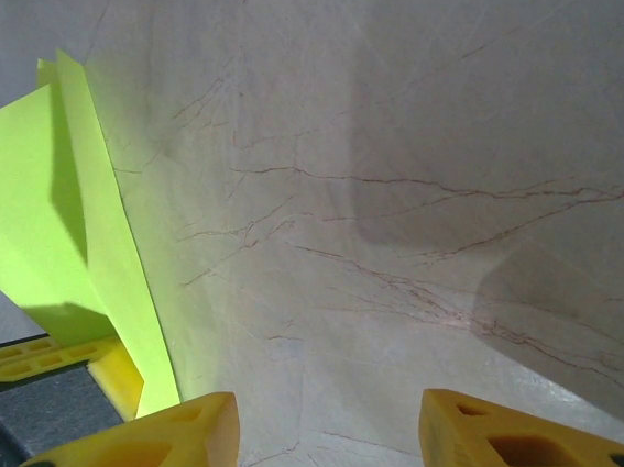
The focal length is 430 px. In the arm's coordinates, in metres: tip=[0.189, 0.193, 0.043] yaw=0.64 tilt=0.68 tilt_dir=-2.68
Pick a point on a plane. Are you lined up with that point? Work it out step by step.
Plane: pixel (51, 207)
Spot straight below the gripper: (405, 345)
Offset right in the picture ≈ -0.148 m
Offset up in the picture ≈ 0.024 m
Picture right, in the arm's axes = (cos(yaw), sin(yaw)) = (cos(0.64), sin(0.64)) = (0.802, 0.597)
Picture up, in the arm's axes = (-sin(yaw), cos(yaw)) = (-0.597, 0.802)
Move = offset right · picture right + offset up · picture up = -0.148 · (0.802, 0.597) + 0.024 · (-0.597, 0.802) = (-0.133, -0.069) m
New position = tip + move = (0.189, 0.193) + (-0.133, -0.069) = (0.056, 0.124) m
Distance to move = √((-0.133)² + (-0.069)²) = 0.150 m
Lined up (within 0.02 m)? 0.150 ≥ 0.02, so no
